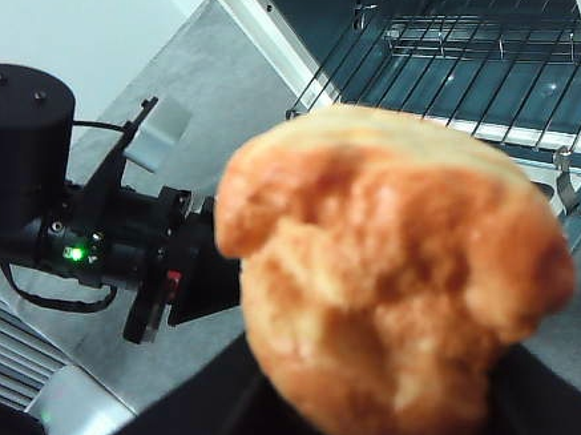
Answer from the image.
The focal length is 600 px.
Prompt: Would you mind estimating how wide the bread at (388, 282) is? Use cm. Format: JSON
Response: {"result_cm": 4.6}

